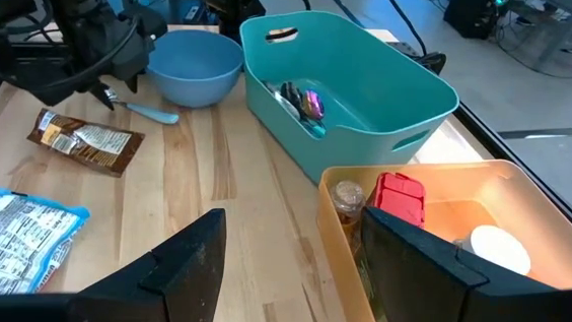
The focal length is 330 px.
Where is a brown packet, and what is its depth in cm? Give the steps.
Location: (100, 145)
Edges: (35, 124), (132, 156)
Span in pixels = sqrt((132 - 35)**2 + (156 - 124)**2) = 102 px
Physical span ~ 11.9 cm
Distance from the camera = focal length * physical span / span in pixels = 330 * 11.9 / 102 = 38.5 cm
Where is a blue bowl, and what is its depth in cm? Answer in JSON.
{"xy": [197, 56], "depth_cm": 53.0}
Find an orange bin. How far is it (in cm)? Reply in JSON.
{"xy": [481, 193], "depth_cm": 42.7}
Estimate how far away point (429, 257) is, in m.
0.07
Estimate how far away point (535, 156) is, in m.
1.92
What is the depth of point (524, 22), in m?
3.00
